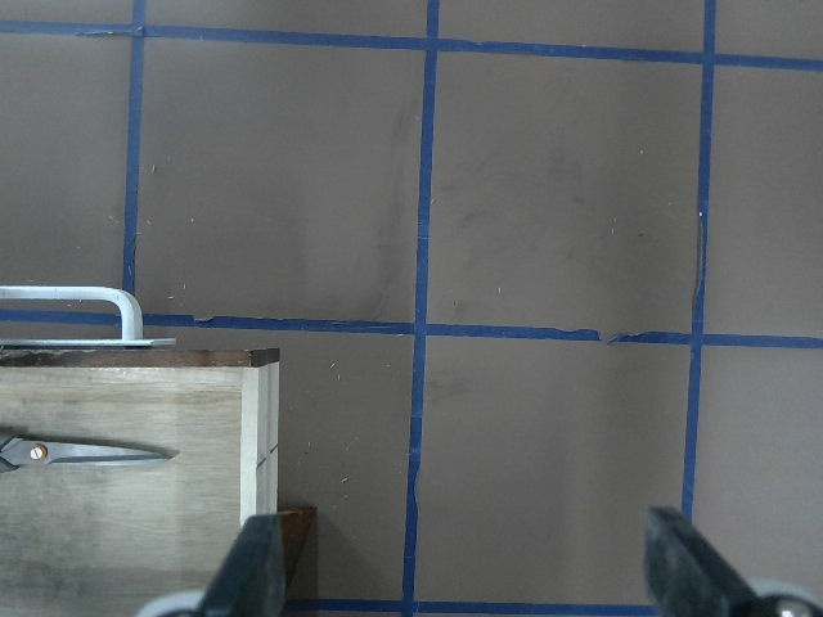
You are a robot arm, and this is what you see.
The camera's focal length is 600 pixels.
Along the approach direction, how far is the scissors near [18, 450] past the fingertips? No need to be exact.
8 in more.
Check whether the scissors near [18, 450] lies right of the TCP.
no
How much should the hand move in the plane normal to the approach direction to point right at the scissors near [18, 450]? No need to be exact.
You'd move 10 in left and 2 in down.
